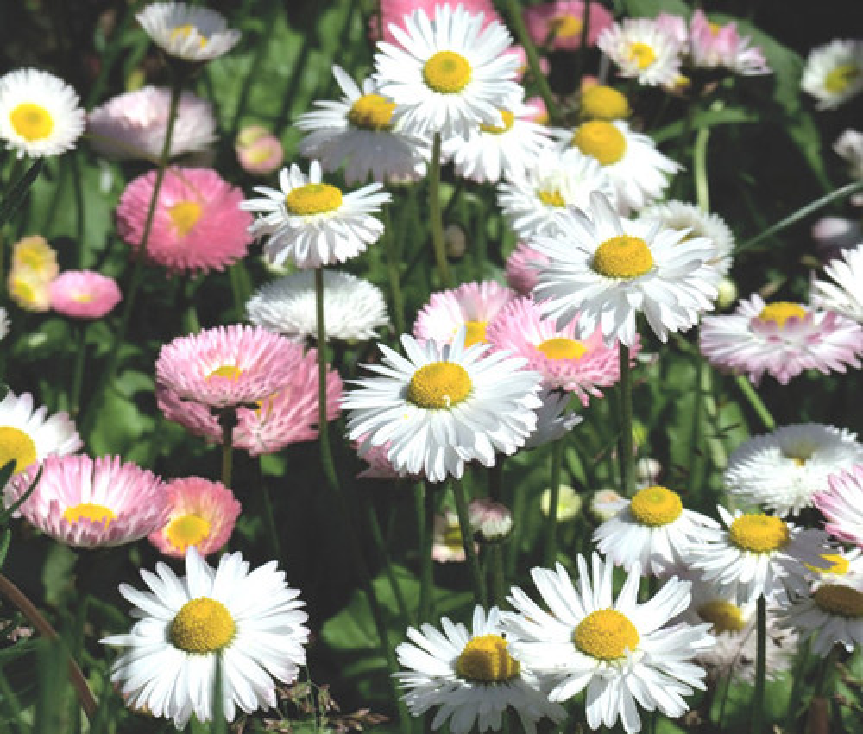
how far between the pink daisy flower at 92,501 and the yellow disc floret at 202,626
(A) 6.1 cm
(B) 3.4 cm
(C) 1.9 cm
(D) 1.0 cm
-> A
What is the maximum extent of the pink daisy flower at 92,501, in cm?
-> 2.8 cm
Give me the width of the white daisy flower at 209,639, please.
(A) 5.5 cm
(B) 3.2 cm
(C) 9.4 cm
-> B
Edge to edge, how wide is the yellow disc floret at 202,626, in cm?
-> 1.0 cm
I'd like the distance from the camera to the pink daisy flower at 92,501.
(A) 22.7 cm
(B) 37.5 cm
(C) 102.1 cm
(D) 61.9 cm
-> B
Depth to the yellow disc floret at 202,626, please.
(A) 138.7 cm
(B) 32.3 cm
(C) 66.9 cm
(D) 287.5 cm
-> B
